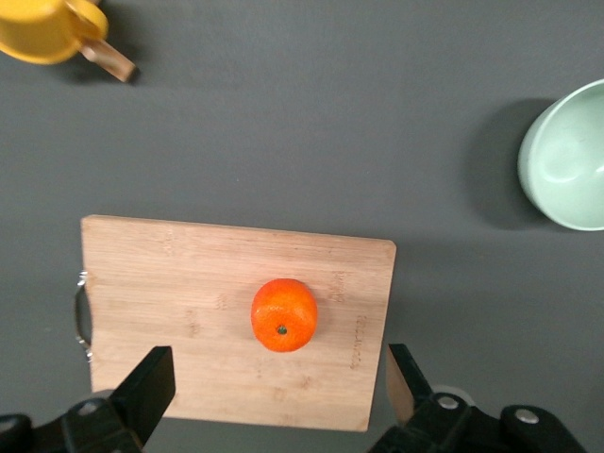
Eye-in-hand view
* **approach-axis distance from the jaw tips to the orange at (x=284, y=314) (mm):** 183
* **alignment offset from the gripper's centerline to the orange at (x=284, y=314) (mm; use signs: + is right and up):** [-9, -34]
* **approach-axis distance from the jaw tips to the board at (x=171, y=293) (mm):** 235
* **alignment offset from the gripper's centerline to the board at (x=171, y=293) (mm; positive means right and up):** [-137, -28]
